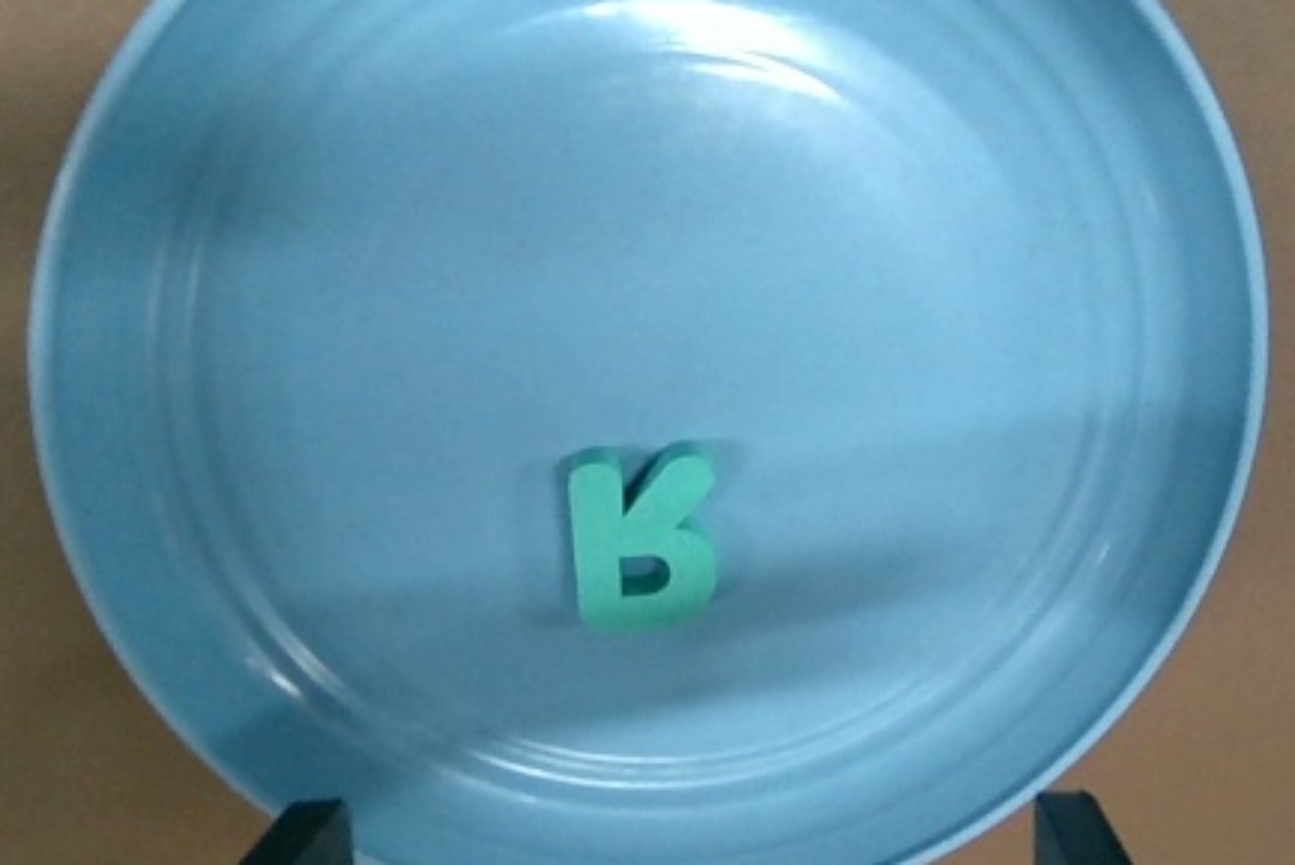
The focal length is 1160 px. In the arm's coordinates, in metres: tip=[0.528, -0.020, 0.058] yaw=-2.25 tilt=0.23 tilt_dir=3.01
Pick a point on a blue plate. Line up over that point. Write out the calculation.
Blue plate: pixel (623, 112)
Going straight down, the gripper lands at: (675, 628)
Offset right in the picture ~ -0.004 m
Offset up in the picture ~ 0.091 m
Picture right, in the arm's axes = (cos(yaw), sin(yaw)) = (cos(-2.25), sin(-2.25)) = (-0.628, -0.778)
Picture up, in the arm's axes = (-sin(yaw), cos(yaw)) = (0.778, -0.628)
Move = offset right * picture right + offset up * picture up = -0.004 * (-0.628, -0.778) + 0.091 * (0.778, -0.628) = (0.073, -0.054) m
Goal = tip + move = (0.528, -0.020) + (0.073, -0.054) = (0.601, -0.074) m
Length of the move = sqrt(0.073**2 + (-0.054)**2) = 0.091 m
Lined up to begin with (within 0.02 m)? 0.091 >= 0.02, so no
